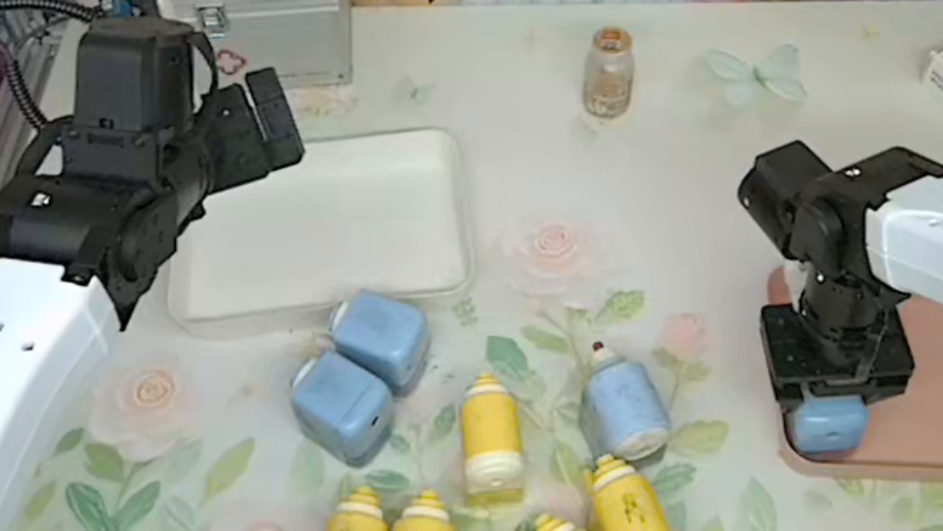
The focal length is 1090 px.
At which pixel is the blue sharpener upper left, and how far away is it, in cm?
(386, 340), 89.1 cm
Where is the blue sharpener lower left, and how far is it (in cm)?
(347, 412), 84.8 cm
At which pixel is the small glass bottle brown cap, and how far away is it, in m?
(608, 76), 1.130 m
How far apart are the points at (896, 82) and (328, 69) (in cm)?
60.5
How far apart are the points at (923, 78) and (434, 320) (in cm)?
58.4
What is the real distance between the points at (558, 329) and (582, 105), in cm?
26.3
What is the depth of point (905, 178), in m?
0.670
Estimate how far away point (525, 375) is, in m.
0.953
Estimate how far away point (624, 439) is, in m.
0.836
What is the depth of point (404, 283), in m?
1.006
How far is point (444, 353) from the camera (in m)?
0.964
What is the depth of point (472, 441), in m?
0.840
